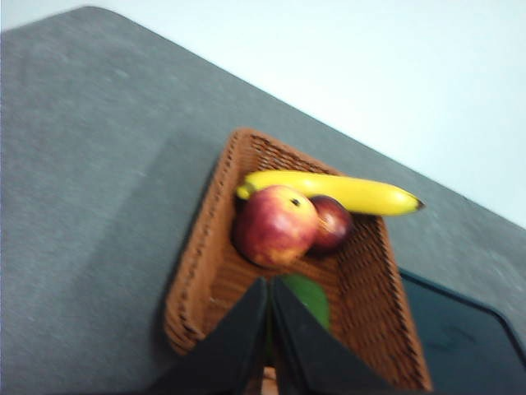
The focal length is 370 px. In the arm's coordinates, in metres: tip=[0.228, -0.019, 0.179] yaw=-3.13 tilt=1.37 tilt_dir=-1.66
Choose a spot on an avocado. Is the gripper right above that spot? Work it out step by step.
Avocado: pixel (311, 299)
Spot straight below the gripper: below the picture
Offset right in the picture ≈ 0.078 m
Offset up in the picture ≈ 0.096 m
Picture right, in the arm's axes = (cos(yaw), sin(yaw)) = (cos(-3.13), sin(-3.13)) = (-1.000, -0.012)
Picture up, in the arm's axes = (-sin(yaw), cos(yaw)) = (0.012, -1.000)
Move = offset right × picture right + offset up × picture up = 0.078 × (-1.000, -0.012) + 0.096 × (0.012, -1.000) = (-0.077, -0.097) m
New position = tip + move = (0.228, -0.019) + (-0.077, -0.097) = (0.151, -0.116) m
Length of the move = √((-0.077)² + (-0.097)²) = 0.124 m
Lined up (within 0.02 m)? 0.124 ≥ 0.02, so no
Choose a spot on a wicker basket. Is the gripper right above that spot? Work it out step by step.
Wicker basket: pixel (198, 272)
Spot straight below the gripper: below the picture
Offset right in the picture ≈ -0.005 m
Offset up in the picture ≈ 0.092 m
Picture right, in the arm's axes = (cos(yaw), sin(yaw)) = (cos(-3.13), sin(-3.13)) = (-1.000, -0.012)
Picture up, in the arm's axes = (-sin(yaw), cos(yaw)) = (0.012, -1.000)
Move = offset right × picture right + offset up × picture up = -0.005 × (-1.000, -0.012) + 0.092 × (0.012, -1.000) = (0.006, -0.092) m
New position = tip + move = (0.228, -0.019) + (0.006, -0.092) = (0.234, -0.111) m
Length of the move = √(0.006² + (-0.092)²) = 0.092 m
Lined up (within 0.02 m)? 0.092 ≥ 0.02, so no
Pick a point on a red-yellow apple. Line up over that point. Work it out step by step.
Red-yellow apple: pixel (275, 225)
Spot straight below the gripper: below the picture
Offset right in the picture ≈ 0.048 m
Offset up in the picture ≈ 0.159 m
Picture right, in the arm's axes = (cos(yaw), sin(yaw)) = (cos(-3.13), sin(-3.13)) = (-1.000, -0.012)
Picture up, in the arm's axes = (-sin(yaw), cos(yaw)) = (0.012, -1.000)
Move = offset right × picture right + offset up × picture up = 0.048 × (-1.000, -0.012) + 0.159 × (0.012, -1.000) = (-0.046, -0.160) m
New position = tip + move = (0.228, -0.019) + (-0.046, -0.160) = (0.182, -0.179) m
Length of the move = √((-0.046)² + (-0.160)²) = 0.166 m
Lined up before moving (within 0.02 m)? 0.166 ≥ 0.02, so no
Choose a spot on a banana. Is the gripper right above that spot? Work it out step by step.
Banana: pixel (337, 192)
Spot straight below the gripper: below the picture
Offset right in the picture ≈ 0.120 m
Offset up in the picture ≈ 0.253 m
Picture right, in the arm's axes = (cos(yaw), sin(yaw)) = (cos(-3.13), sin(-3.13)) = (-1.000, -0.012)
Picture up, in the arm's axes = (-sin(yaw), cos(yaw)) = (0.012, -1.000)
Move = offset right × picture right + offset up × picture up = 0.120 × (-1.000, -0.012) + 0.253 × (0.012, -1.000) = (-0.117, -0.254) m
New position = tip + move = (0.228, -0.019) + (-0.117, -0.254) = (0.111, -0.273) m
Length of the move = √((-0.117)² + (-0.254)²) = 0.280 m
Lined up (within 0.02 m)? 0.280 ≥ 0.02, so no
